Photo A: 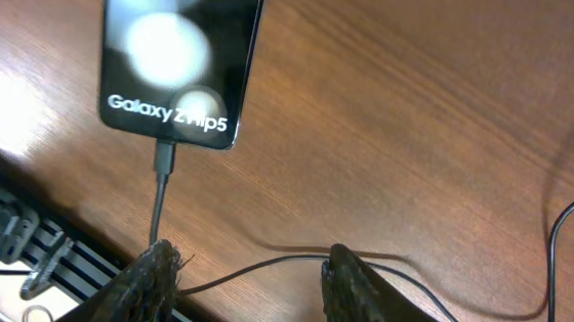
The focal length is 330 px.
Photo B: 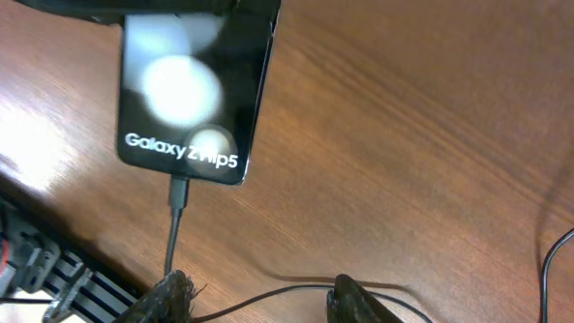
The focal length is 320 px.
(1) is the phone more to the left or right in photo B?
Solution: left
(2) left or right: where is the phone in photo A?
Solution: left
